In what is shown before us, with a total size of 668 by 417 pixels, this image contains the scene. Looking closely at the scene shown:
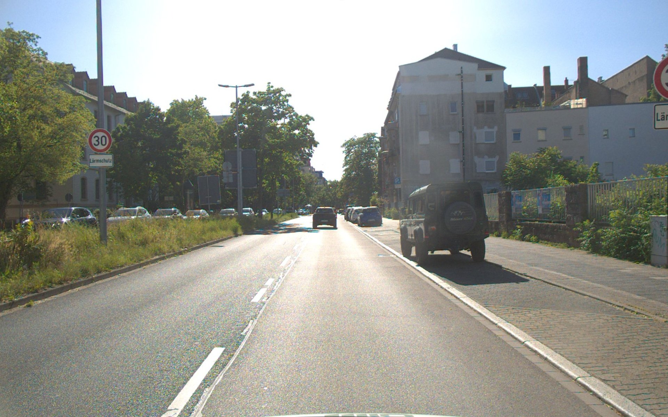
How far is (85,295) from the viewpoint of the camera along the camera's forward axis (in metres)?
9.82

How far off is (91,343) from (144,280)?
5528 millimetres

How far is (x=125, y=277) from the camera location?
486 inches

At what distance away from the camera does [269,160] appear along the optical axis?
51.3 metres

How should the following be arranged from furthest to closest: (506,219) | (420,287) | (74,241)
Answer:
1. (506,219)
2. (74,241)
3. (420,287)

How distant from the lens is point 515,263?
13697mm

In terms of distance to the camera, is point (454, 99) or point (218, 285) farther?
point (454, 99)

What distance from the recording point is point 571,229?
1737cm

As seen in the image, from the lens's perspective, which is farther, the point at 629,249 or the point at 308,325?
the point at 629,249

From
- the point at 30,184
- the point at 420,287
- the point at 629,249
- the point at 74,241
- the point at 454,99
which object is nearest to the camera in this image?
the point at 420,287

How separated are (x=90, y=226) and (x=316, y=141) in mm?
32941

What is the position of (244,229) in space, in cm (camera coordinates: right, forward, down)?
(-563, 3312, 137)

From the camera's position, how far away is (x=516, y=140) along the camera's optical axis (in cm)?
7260

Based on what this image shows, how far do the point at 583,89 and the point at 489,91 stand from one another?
42.3 ft

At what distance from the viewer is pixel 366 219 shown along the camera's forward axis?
4502 cm

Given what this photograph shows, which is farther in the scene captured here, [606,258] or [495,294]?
[606,258]

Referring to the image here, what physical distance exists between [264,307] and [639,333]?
5.04 metres

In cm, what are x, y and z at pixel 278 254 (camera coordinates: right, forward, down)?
(-197, 1804, 151)

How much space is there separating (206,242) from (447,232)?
460 inches

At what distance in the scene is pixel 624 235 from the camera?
13.8 m

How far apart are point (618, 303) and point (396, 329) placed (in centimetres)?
349

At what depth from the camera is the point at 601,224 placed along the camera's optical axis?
1558 centimetres

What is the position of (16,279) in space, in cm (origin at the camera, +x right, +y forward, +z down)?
(-533, 927, 117)
